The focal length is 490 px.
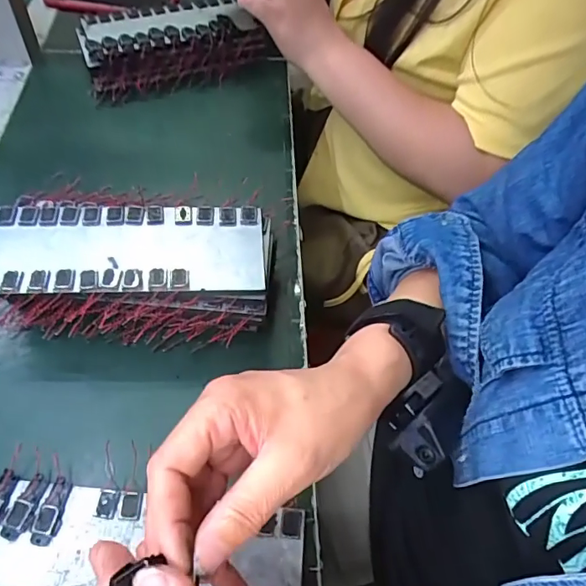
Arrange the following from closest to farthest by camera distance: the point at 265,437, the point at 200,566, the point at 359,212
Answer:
1. the point at 200,566
2. the point at 265,437
3. the point at 359,212

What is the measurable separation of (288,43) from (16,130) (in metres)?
0.296

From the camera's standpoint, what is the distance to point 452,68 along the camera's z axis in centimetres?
52.1

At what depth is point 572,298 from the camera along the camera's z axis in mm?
221

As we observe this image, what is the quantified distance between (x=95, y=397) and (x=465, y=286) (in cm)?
26.3

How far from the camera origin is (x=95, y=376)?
0.352m

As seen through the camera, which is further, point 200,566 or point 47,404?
point 47,404

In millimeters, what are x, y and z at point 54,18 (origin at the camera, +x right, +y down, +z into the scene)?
(-316, -361, 655)

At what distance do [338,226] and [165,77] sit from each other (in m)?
0.289

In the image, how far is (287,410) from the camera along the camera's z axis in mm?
225

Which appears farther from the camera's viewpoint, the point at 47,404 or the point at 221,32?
the point at 221,32

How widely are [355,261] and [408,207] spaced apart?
9.8 centimetres

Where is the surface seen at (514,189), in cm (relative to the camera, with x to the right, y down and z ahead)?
(13.5, -6.2, 31.4)

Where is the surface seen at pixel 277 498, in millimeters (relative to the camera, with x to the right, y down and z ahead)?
(-7, 90, 210)

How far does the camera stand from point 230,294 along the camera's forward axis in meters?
0.344

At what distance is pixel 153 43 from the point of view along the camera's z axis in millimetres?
557

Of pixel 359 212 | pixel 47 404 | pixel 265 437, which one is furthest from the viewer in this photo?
pixel 359 212

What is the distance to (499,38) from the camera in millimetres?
464

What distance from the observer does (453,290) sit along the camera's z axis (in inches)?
11.99

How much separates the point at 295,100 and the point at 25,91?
44.0 centimetres

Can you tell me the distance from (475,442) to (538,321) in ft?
0.261

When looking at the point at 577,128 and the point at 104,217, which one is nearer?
the point at 577,128

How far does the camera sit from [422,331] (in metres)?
0.288
